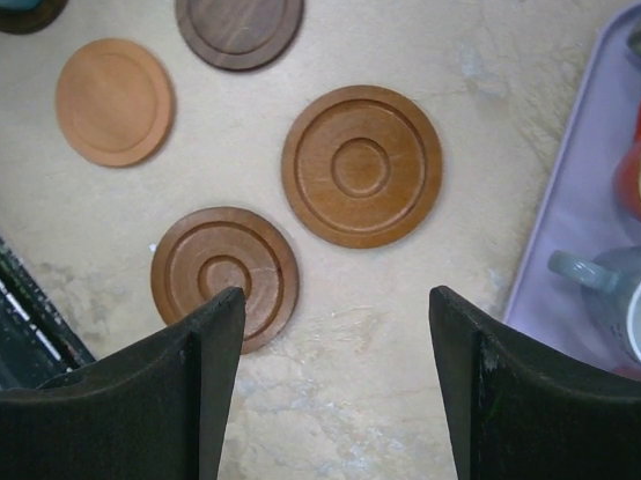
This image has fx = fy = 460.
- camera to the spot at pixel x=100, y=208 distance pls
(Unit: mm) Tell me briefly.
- Close to 350 mm.
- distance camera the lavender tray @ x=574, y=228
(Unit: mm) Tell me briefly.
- About 296 mm from the camera.
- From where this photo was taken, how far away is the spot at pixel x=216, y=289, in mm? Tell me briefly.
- Somewhere near 337 mm.
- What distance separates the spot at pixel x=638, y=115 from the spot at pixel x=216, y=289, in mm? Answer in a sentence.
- That's roughly 296 mm.
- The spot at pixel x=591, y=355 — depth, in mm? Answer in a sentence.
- The depth is 304 mm.
